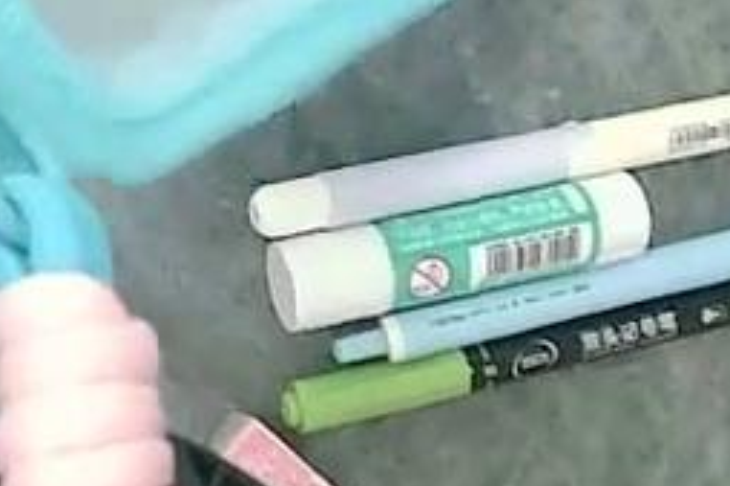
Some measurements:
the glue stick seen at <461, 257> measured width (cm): 2
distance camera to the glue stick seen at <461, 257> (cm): 27
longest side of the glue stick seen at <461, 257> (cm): 9
